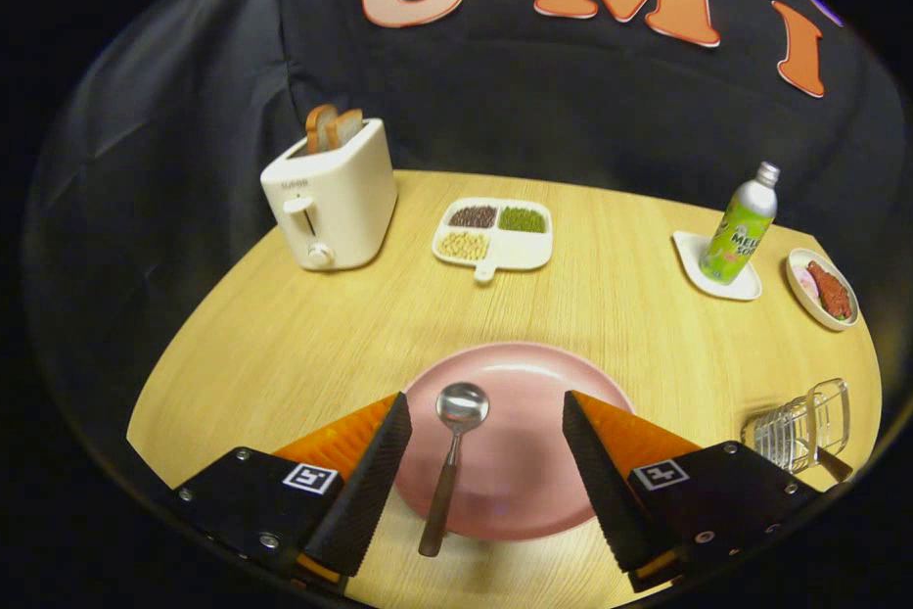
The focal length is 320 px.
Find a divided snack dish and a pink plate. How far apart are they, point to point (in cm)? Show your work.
Divided snack dish: at (480, 245), depth ≈ 41.8 cm
Pink plate: at (520, 494), depth ≈ 18.5 cm
Difference across the image ≈ 23.6 cm
Depth difference = 41.8 − 18.5 = 23.3 cm
Distance = √(difference across the image² + depth difference²) = √(23.6² + 23.3²) = 33.2 cm
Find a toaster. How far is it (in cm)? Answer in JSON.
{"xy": [328, 189], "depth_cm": 31.3}
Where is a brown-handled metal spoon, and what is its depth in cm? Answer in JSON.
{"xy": [463, 404], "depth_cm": 24.1}
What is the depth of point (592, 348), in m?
0.30
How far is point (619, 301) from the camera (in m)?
0.35
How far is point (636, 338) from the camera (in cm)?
31.0
